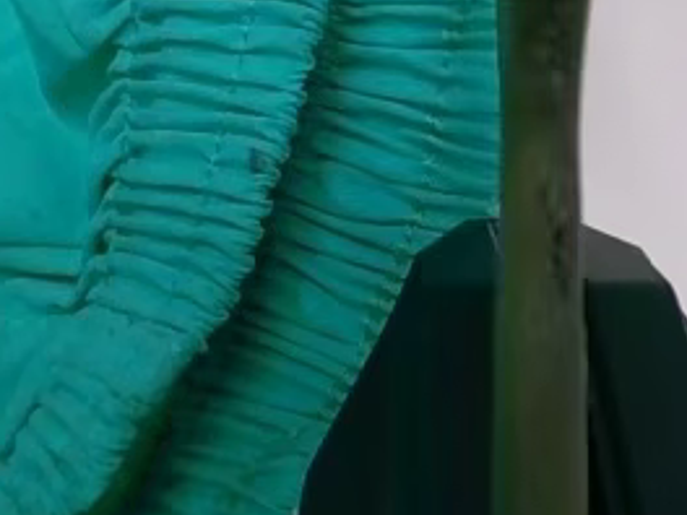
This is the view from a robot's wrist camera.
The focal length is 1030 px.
Relative to the camera, pixel (477, 248) sits at a depth of 76 mm.
Pixel (641, 310) is at a depth of 71 mm.
Pixel (16, 136) has a depth from the camera of 111 mm.
